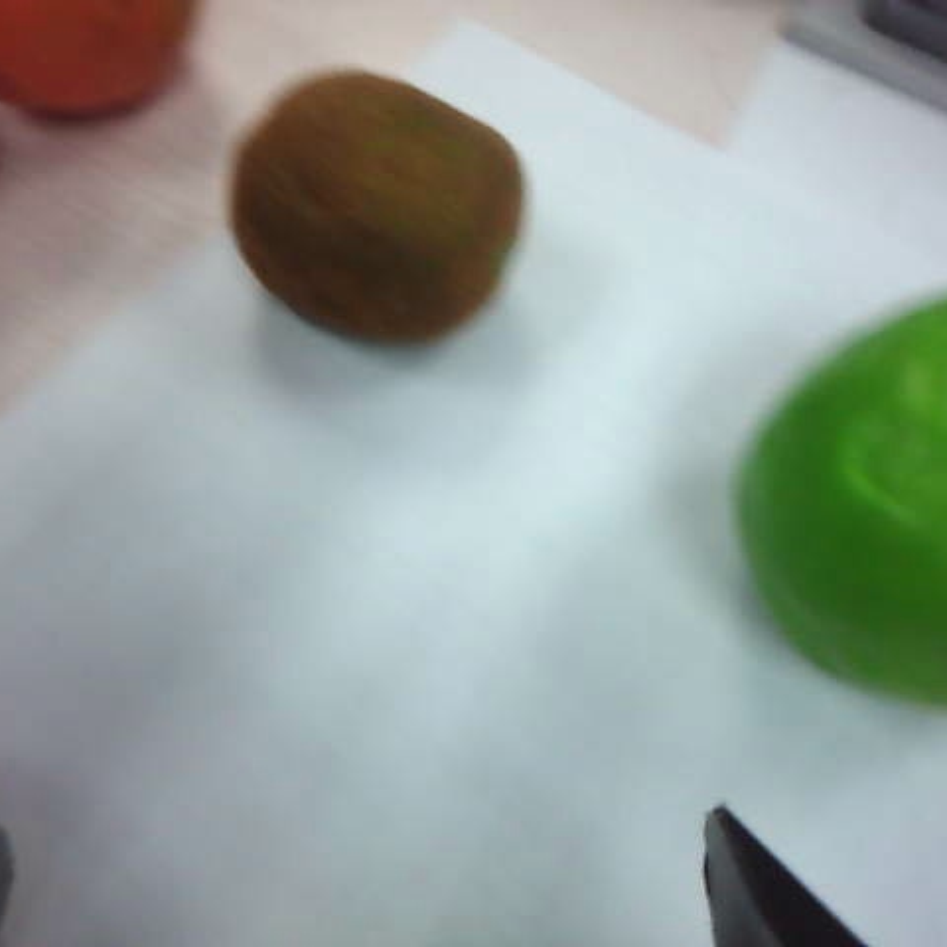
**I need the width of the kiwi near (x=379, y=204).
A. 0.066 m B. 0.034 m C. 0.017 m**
A. 0.066 m

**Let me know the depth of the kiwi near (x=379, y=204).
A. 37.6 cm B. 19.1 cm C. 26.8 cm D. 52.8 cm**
B. 19.1 cm

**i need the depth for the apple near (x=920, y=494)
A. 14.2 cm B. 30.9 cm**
A. 14.2 cm

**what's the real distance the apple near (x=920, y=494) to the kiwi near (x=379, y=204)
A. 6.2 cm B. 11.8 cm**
B. 11.8 cm

